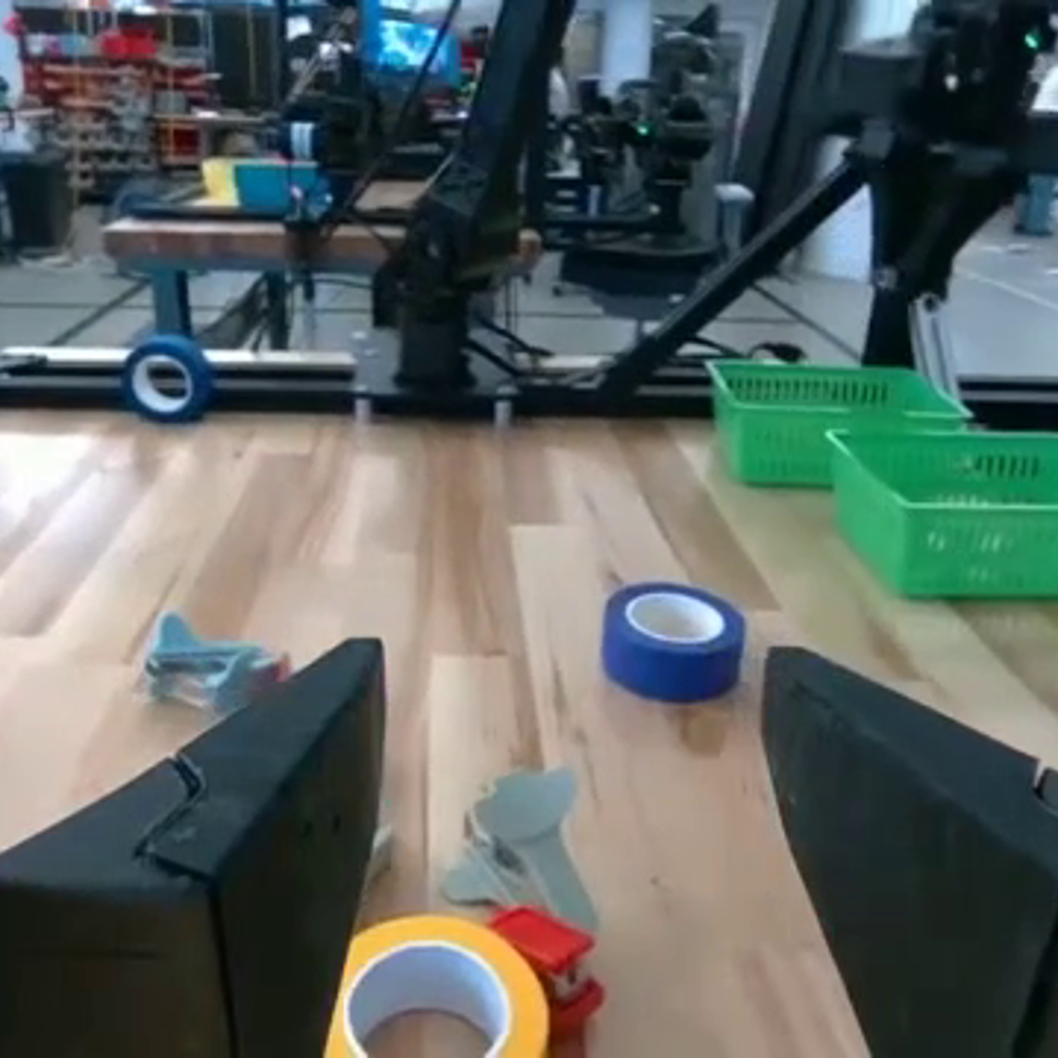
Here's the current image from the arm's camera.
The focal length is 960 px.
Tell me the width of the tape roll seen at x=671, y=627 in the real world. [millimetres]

60 mm

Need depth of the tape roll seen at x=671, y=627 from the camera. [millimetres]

426 mm

